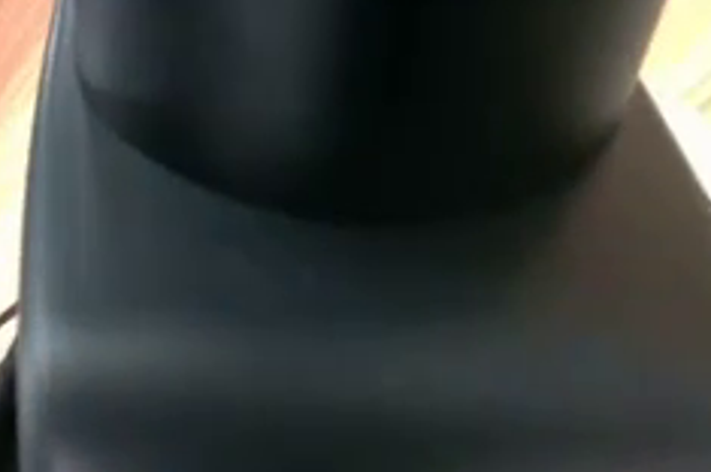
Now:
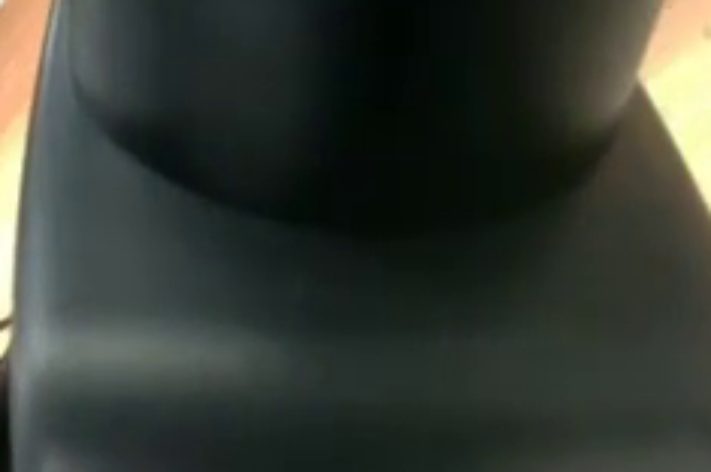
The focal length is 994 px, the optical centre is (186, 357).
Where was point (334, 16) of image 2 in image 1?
on the gripper
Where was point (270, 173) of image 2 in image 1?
on the gripper
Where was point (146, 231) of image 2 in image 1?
on the gripper
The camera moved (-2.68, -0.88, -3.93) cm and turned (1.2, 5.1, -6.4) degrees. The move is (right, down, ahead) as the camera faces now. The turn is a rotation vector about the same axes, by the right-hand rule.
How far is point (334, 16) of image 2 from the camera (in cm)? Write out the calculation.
Match in image 1: it moves with the camera, so can't triangulate
Depth by eye ≈ 4.7 cm
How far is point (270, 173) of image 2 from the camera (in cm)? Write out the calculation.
Match in image 1: it moves with the camera, so can't triangulate
Depth by eye ≈ 5.3 cm
